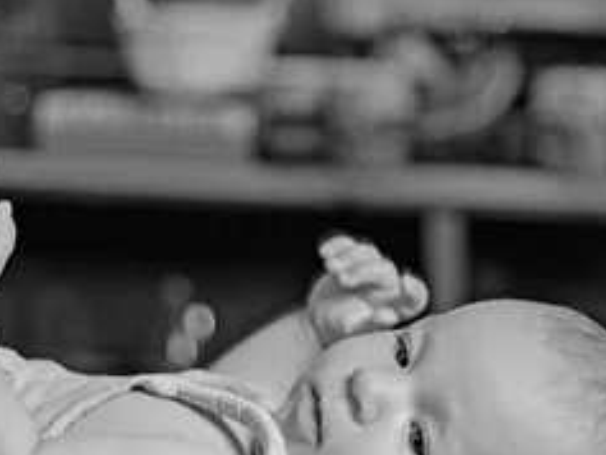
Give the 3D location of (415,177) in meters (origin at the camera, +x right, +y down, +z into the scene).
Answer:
(0.17, -0.08, 2.98)

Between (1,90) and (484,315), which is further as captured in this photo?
(1,90)

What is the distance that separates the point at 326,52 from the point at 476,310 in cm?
195

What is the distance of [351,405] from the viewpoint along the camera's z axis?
1390mm

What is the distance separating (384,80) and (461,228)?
0.87 feet

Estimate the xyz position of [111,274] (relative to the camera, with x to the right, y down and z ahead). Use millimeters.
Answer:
(-333, 83, 3481)

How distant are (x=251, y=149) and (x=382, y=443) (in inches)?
69.2

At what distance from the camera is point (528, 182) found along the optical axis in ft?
9.72

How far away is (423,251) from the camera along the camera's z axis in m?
3.18

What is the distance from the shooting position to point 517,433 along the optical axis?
1.34 meters

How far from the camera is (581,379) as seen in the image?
1349mm

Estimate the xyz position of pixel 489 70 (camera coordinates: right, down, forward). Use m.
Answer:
(0.31, -0.26, 3.23)

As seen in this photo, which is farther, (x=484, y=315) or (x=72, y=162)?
(x=72, y=162)

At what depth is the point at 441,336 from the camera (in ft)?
4.66

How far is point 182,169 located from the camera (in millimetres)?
3047

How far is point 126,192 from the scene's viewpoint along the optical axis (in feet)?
10.0

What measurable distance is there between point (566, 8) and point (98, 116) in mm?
780

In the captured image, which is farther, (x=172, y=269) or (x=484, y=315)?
(x=172, y=269)

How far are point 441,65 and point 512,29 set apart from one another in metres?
0.14

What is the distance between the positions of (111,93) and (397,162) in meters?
0.60

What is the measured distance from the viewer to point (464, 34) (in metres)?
3.27
